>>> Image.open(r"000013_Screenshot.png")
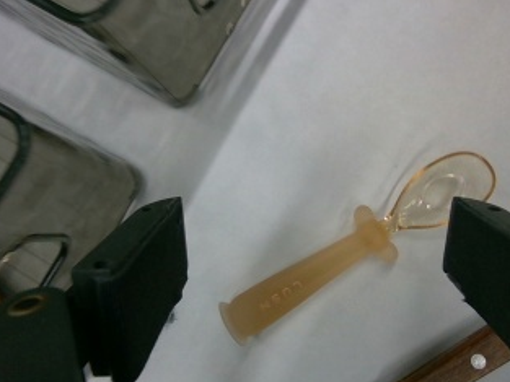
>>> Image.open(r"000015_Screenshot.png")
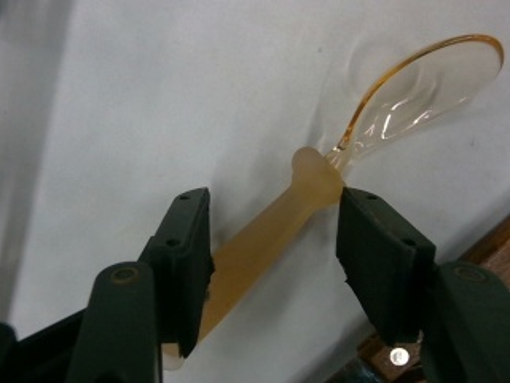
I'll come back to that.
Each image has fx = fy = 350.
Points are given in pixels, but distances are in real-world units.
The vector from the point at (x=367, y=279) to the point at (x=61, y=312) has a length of 10 cm.
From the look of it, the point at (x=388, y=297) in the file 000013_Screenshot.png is 15 cm from the camera.
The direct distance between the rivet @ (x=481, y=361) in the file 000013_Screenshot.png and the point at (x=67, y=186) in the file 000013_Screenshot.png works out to 17 cm.
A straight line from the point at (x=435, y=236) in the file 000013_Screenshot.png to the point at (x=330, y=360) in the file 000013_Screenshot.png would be 7 cm long.
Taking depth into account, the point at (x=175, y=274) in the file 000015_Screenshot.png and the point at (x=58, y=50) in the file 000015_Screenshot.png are 9 cm apart.
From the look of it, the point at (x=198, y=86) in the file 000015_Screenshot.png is 11 cm from the camera.
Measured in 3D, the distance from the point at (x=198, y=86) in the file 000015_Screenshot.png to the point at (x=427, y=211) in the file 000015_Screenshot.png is 8 cm.
